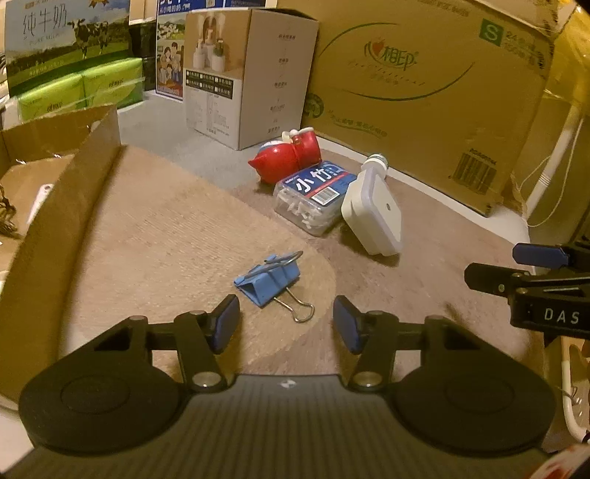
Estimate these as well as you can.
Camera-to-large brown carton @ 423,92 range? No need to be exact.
11 inches

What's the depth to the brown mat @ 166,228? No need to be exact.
8 inches

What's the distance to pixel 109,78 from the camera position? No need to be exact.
14 inches

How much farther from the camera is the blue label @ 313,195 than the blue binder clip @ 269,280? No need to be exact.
2 inches

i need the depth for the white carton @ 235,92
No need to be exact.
11 inches

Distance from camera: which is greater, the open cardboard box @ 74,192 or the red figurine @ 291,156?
the red figurine

